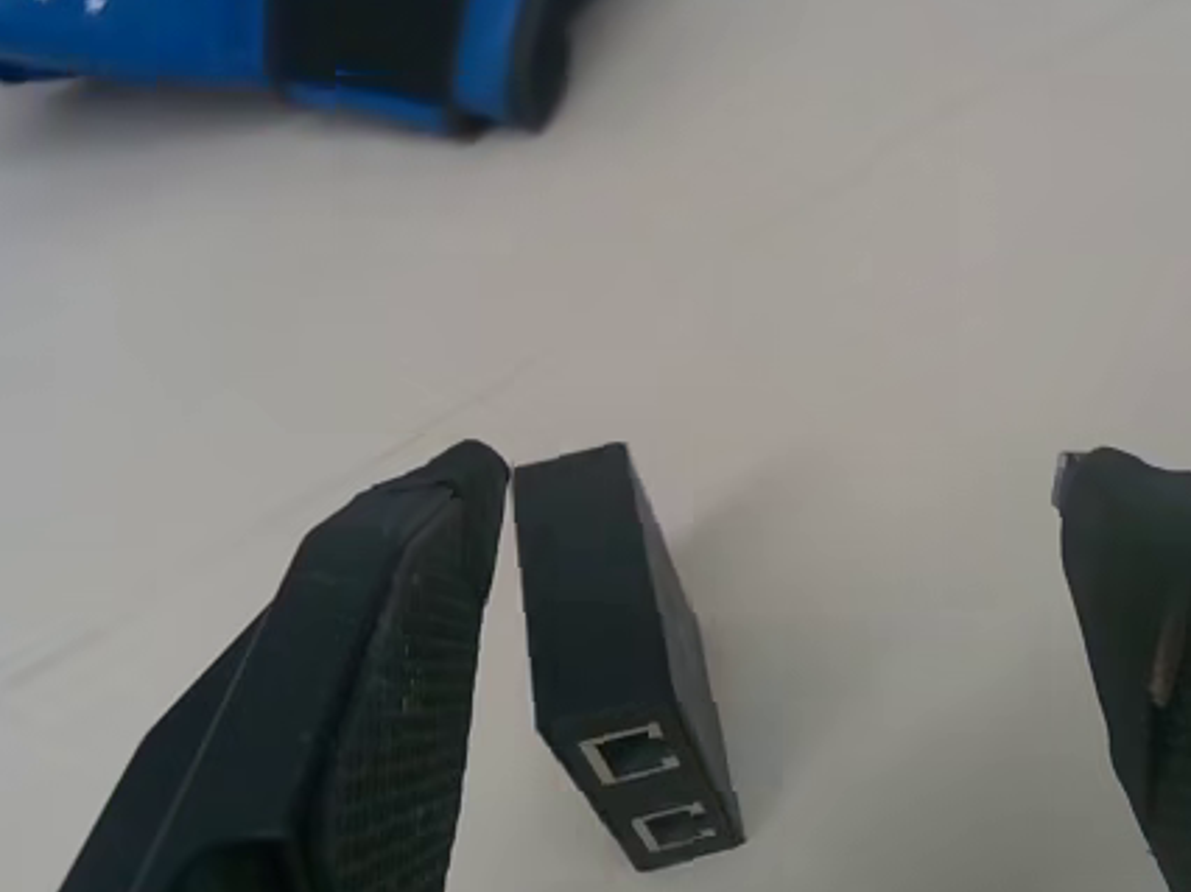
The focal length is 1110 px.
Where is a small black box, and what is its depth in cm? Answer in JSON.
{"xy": [622, 697], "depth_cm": 13.3}
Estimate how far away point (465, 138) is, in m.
0.34
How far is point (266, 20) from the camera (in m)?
0.34
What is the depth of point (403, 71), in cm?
32.8
